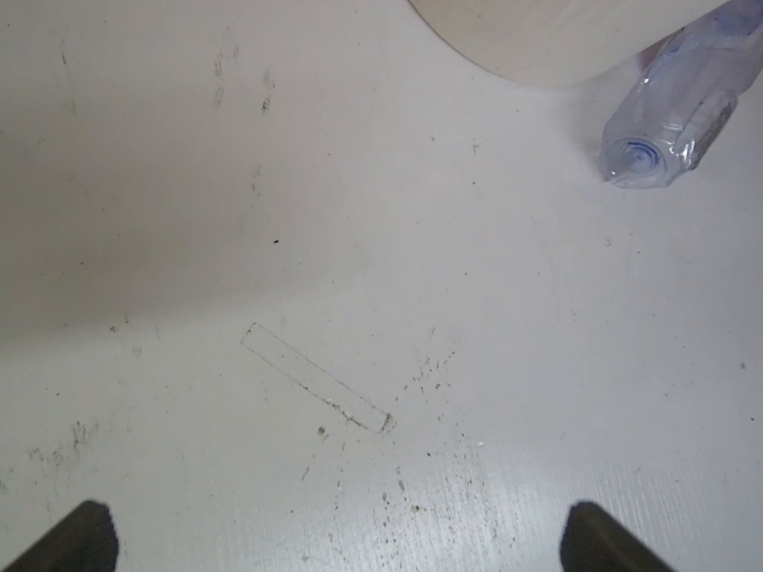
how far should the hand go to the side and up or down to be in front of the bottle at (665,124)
Right 7.2 inches / up 1.4 inches
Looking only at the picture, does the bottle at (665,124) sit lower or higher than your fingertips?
Higher
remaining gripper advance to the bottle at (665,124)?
Approx. 8.0 inches
